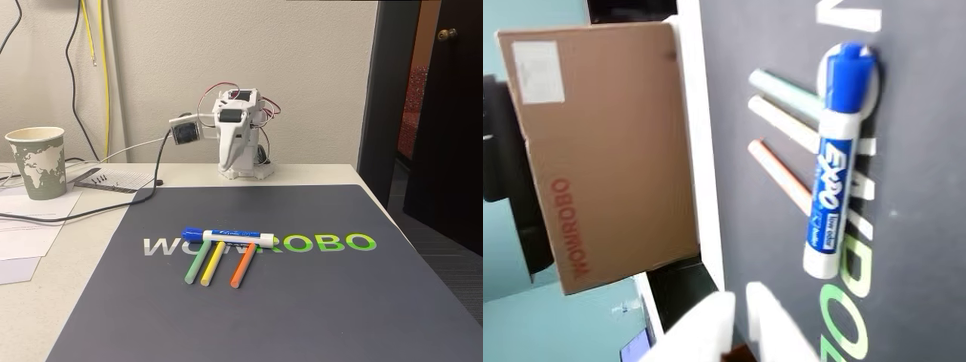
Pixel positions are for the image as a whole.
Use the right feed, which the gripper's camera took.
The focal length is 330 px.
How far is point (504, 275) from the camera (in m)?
2.645
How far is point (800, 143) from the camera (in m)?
0.198
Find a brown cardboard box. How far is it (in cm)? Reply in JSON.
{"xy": [601, 154], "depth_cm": 44.7}
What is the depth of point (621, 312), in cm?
271.6
